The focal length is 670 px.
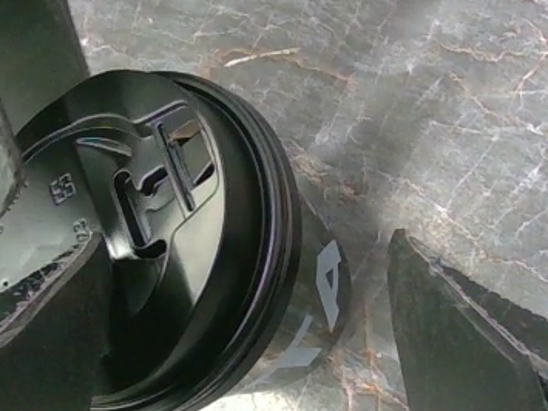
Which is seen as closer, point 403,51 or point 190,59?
point 403,51

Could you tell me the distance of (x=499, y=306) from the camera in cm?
10.3

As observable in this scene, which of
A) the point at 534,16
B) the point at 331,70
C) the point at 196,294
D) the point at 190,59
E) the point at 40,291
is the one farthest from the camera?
the point at 190,59

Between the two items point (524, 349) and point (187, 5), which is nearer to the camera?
point (524, 349)

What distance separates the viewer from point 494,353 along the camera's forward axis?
3.37 inches

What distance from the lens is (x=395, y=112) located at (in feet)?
0.804

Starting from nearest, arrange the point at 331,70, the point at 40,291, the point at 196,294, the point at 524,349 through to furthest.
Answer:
the point at 524,349
the point at 40,291
the point at 196,294
the point at 331,70

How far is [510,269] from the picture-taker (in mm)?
214

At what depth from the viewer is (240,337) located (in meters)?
0.143

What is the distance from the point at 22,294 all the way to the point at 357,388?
0.144m

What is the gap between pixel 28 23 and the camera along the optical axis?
19.4cm

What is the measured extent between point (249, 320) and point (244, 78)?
0.156 metres

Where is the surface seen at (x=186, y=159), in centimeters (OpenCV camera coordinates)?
(-2.0, -1.0, 14.8)

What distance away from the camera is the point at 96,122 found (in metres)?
0.164

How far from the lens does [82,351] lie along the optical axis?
0.404 feet

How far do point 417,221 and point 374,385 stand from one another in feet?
0.185

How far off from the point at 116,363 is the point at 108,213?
0.112 feet

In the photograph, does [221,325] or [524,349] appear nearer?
[524,349]

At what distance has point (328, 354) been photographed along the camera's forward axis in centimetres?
22.6

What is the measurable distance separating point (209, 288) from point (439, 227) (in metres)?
0.113

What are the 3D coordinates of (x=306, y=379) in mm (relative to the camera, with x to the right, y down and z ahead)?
(11, 59, 232)

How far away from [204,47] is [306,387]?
0.151 meters

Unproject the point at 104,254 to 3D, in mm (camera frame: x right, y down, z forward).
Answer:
(-36, 10, 140)
